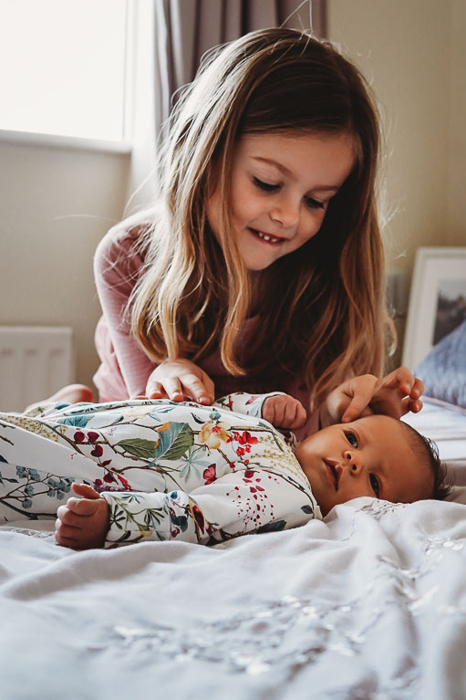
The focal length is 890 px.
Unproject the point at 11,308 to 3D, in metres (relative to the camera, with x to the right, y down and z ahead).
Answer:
(-0.60, -0.11, 2.46)

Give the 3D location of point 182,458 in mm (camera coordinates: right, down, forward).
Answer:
(-62, 134, 1102)

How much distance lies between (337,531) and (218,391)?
67cm

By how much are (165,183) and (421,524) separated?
34.7 inches

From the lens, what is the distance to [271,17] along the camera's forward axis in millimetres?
2466

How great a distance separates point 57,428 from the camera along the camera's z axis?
3.60 ft

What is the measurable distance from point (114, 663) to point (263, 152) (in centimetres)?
101

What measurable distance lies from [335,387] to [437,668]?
1037 mm

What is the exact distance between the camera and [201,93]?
155 centimetres

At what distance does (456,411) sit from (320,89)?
77cm

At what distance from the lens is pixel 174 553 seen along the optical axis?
0.86m

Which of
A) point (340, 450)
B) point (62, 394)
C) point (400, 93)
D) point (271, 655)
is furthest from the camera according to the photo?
point (400, 93)

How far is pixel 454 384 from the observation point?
1852 mm

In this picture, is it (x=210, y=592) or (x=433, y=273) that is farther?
(x=433, y=273)

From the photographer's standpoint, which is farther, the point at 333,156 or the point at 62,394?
the point at 62,394

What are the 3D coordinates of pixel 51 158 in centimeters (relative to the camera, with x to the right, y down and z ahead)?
(-49, -52, 247)

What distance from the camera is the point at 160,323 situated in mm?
1587

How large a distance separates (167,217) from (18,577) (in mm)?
954

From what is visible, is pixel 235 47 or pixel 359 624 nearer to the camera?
pixel 359 624

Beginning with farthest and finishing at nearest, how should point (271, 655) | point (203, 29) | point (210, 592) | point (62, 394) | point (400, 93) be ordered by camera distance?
1. point (400, 93)
2. point (203, 29)
3. point (62, 394)
4. point (210, 592)
5. point (271, 655)

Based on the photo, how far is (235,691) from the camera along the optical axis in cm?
53

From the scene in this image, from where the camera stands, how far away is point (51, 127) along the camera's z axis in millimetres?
2596

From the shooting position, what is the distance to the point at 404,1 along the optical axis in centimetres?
295
